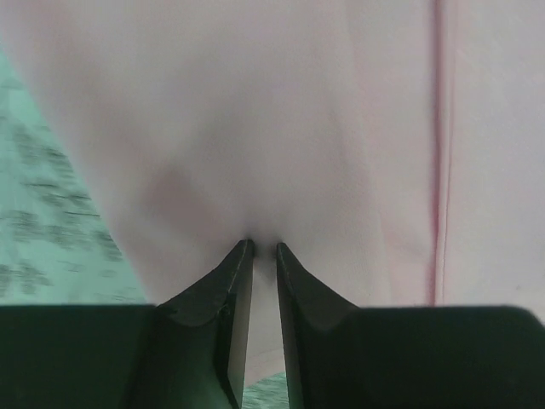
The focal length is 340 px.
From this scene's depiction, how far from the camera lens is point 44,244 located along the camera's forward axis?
0.497 feet

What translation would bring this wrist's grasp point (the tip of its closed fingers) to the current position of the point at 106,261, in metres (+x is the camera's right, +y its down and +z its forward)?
(-0.074, 0.007, 0.007)

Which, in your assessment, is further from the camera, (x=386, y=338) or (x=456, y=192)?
(x=456, y=192)

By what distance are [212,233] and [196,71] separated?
0.224ft

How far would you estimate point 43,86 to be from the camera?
4.76 inches

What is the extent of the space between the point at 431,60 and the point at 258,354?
0.16 m

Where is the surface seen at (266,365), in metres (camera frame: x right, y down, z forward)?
(0.000, 0.090, 0.188)

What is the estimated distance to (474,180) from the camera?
0.442 ft

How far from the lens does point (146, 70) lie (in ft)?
0.39

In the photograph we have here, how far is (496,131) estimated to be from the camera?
12.5 centimetres

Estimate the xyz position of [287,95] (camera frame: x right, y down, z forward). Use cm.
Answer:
(0.8, -4.1, 12.2)

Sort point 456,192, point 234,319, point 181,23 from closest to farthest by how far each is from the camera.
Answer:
point 234,319 < point 181,23 < point 456,192

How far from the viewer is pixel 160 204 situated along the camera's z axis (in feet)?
0.47

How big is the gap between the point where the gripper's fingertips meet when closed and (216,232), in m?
0.02

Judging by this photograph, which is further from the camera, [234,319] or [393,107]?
[393,107]

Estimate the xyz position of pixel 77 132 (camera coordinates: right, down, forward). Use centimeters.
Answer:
(-7.3, -2.9, 12.8)

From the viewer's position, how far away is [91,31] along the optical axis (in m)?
0.11

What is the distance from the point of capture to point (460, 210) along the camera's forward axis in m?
0.14

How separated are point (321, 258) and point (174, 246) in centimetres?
6.8

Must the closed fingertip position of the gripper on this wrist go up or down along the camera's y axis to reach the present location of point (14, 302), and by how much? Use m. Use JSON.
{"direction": "down", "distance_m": 0.031}

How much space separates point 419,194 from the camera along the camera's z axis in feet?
0.45

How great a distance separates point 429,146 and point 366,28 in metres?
0.05

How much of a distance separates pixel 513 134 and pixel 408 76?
1.93 inches

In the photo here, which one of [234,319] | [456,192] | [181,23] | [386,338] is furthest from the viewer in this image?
[456,192]

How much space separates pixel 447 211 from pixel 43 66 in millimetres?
167

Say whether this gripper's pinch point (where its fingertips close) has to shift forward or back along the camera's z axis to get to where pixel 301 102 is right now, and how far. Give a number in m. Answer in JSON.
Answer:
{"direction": "back", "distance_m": 0.027}

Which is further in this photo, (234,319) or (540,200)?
(540,200)
